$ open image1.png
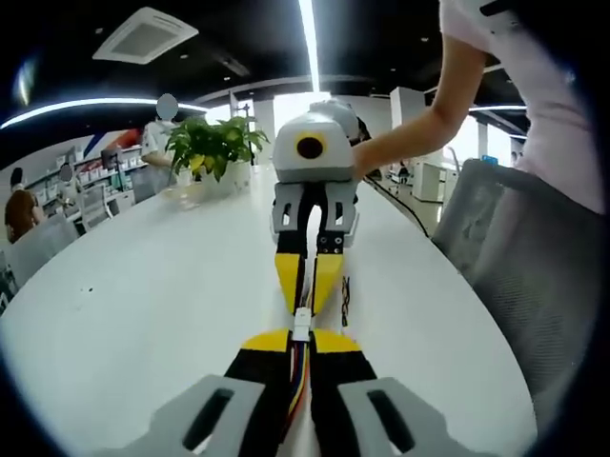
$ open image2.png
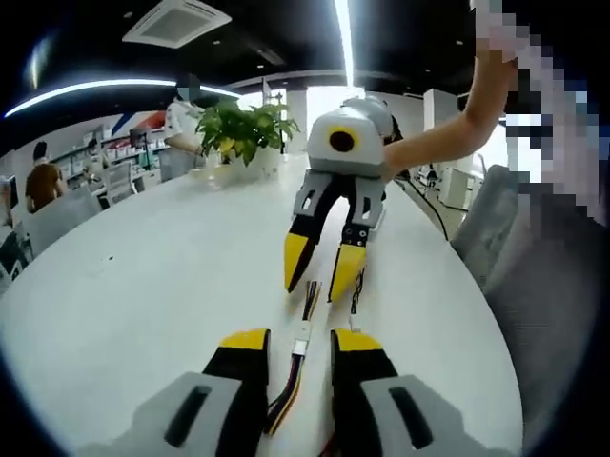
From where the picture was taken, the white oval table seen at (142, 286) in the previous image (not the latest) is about 22.4 centimetres away.
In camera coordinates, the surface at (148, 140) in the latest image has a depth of 318.4 centimetres.
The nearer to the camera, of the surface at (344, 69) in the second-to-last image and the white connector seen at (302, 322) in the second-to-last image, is the white connector seen at (302, 322) in the second-to-last image.
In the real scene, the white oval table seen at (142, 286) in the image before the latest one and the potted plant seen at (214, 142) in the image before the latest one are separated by 51.5 centimetres, point to point.
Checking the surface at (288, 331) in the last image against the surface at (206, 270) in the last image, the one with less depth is the surface at (288, 331) in the last image.
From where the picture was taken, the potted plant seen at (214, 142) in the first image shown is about 56.5 centimetres away.
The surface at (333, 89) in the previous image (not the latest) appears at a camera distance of 449.0 centimetres.
